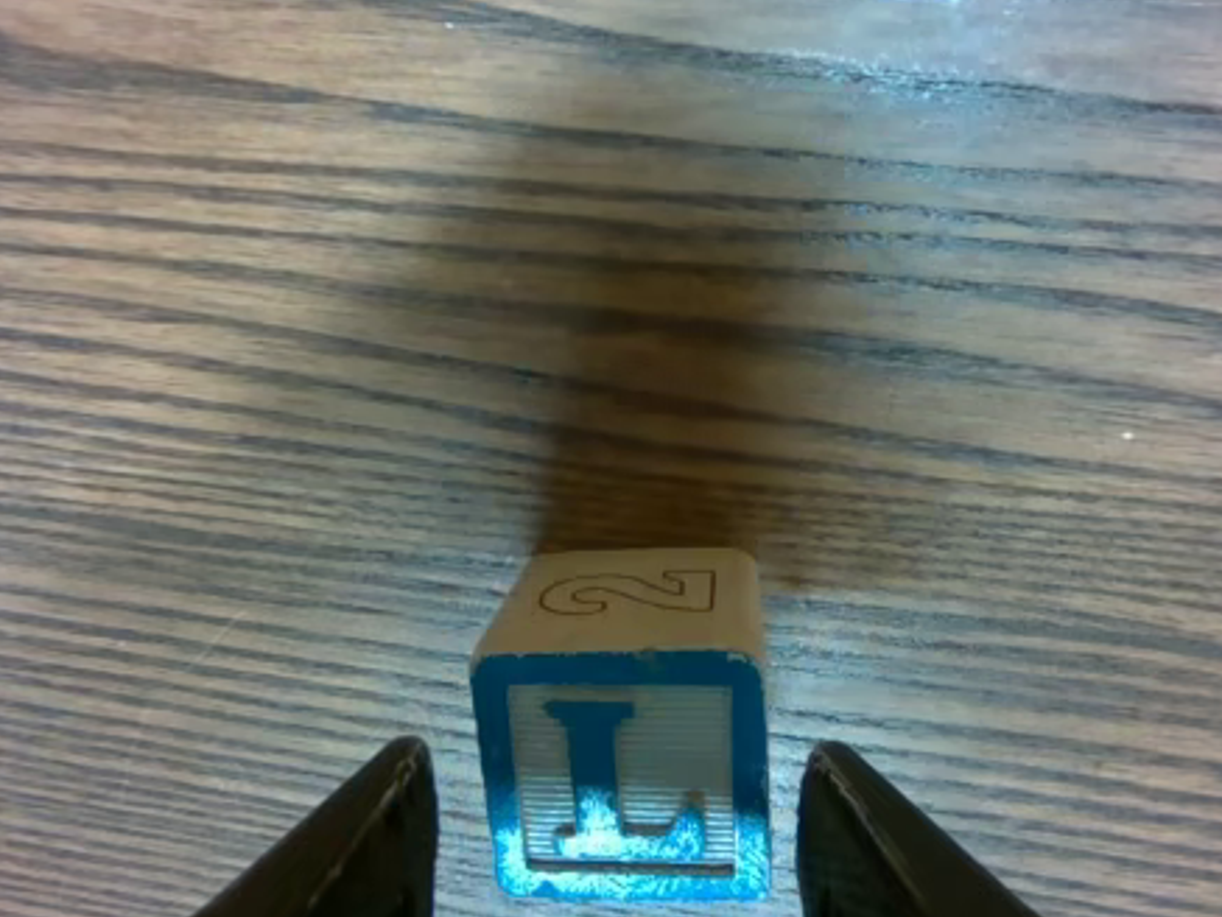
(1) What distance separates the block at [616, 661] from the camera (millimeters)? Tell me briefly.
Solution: The camera sees the block at [616, 661] at a depth of 90mm.
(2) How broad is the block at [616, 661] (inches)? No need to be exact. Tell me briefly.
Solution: Width-wise, the block at [616, 661] comes in at 1in.
